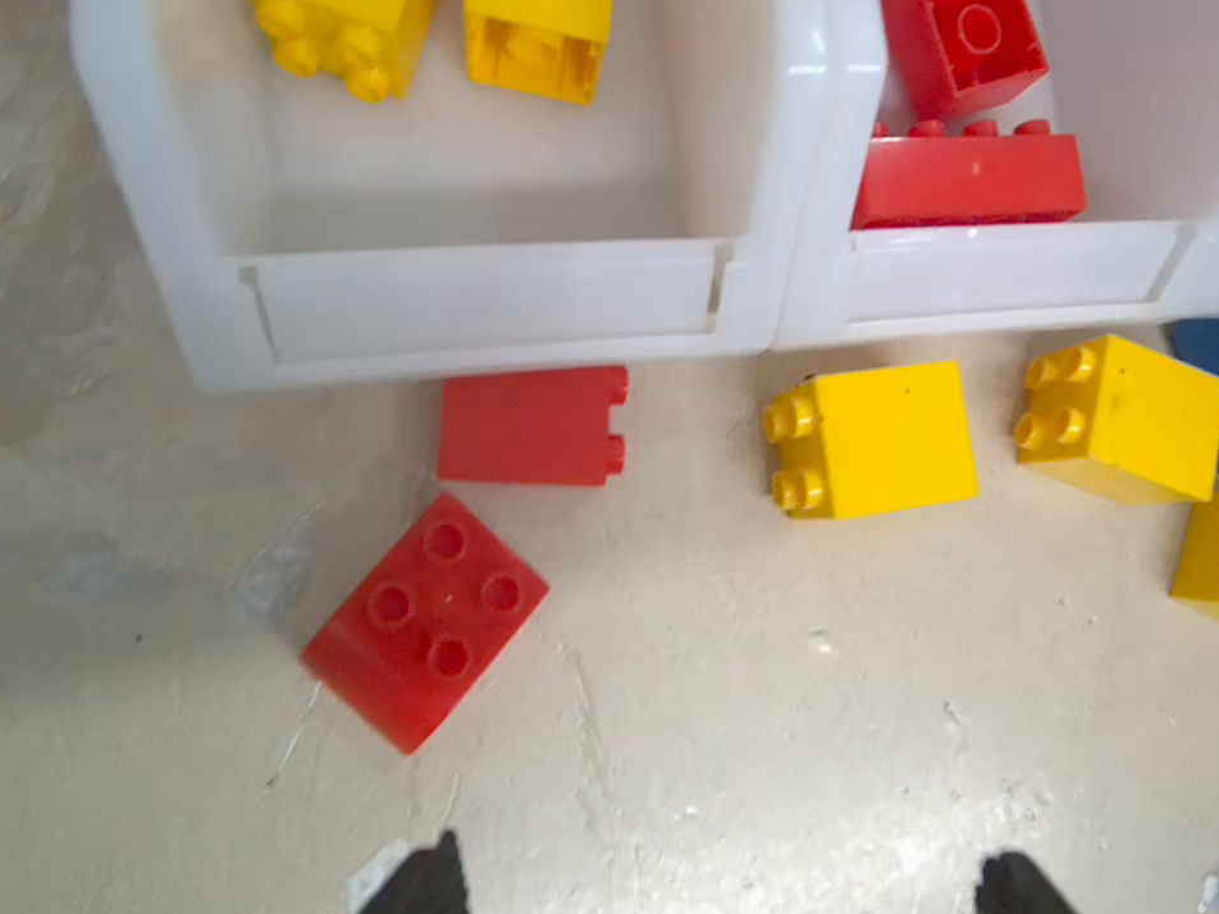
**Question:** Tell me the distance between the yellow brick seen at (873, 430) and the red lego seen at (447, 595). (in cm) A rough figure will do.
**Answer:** 10 cm

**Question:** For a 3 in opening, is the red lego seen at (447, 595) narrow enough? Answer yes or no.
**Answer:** Yes

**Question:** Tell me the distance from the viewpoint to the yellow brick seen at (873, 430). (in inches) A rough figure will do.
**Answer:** 8 in

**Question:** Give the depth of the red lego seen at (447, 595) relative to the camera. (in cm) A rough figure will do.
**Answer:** 18 cm

